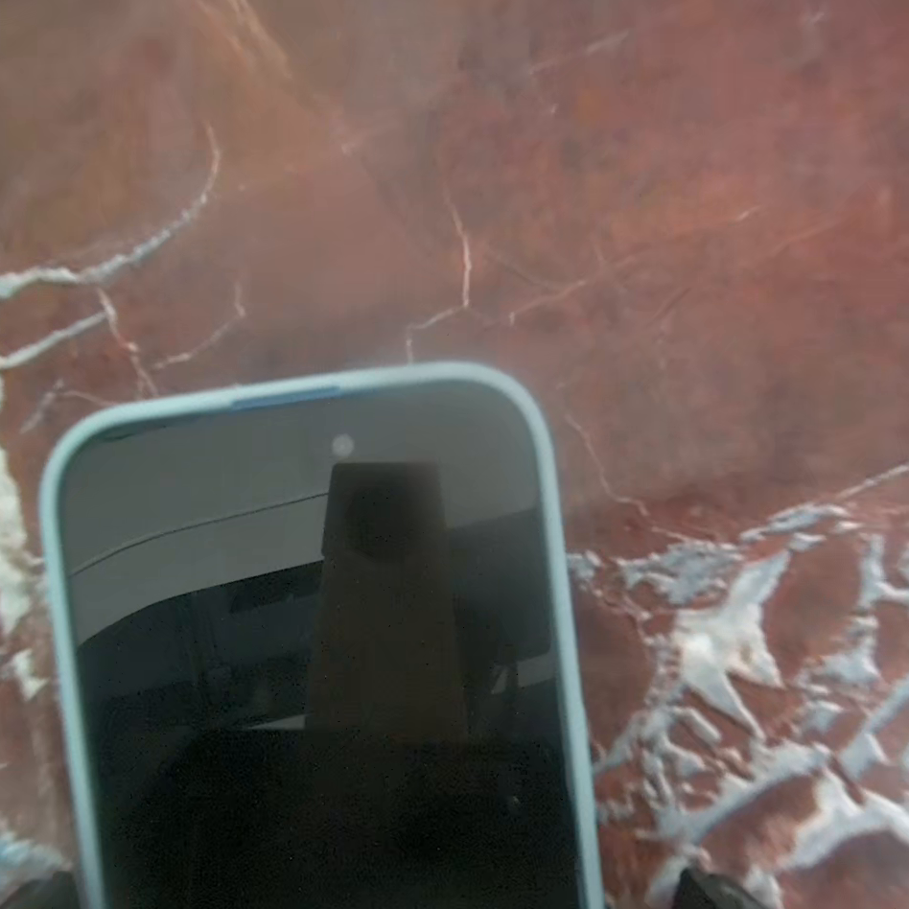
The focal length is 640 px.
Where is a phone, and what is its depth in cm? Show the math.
Location: (320, 670)
Edge pixels: (72, 787), (584, 730)
Apparent size = √((584 - 72)² + (787 - 730)²) = 515 px
Real size ≈ 7.8 cm
Depth = focal length · real size / apparent size = 640 · 7.8 / 515 = 9.7 cm
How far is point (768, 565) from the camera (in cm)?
10.3
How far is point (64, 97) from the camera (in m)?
0.103
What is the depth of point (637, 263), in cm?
10.3
